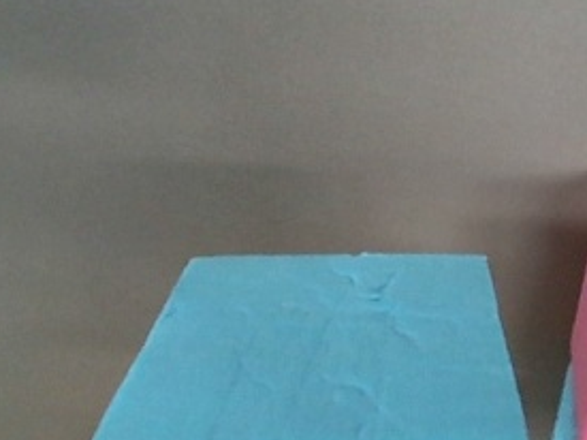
> camera distance: the spot at pixel [54, 236] less than the spot at pixel [154, 387]? Yes or no?
No
> Say the depth of the spot at pixel [479, 240].
Close to 25.7cm.
> How much distance separates the camera from the spot at pixel [532, 178]?
Depth: 24.6cm.
> Quick one: the spot at pixel [342, 438] or the spot at pixel [372, 54], which is farther out from the camera?
The spot at pixel [372, 54] is farther.
> distance from camera to the spot at pixel [127, 135]?
It's about 28.4cm away.
> What is the Euclidean distance between the spot at pixel [372, 54] and the spot at pixel [127, 135]?
Somewhere around 9.0cm.
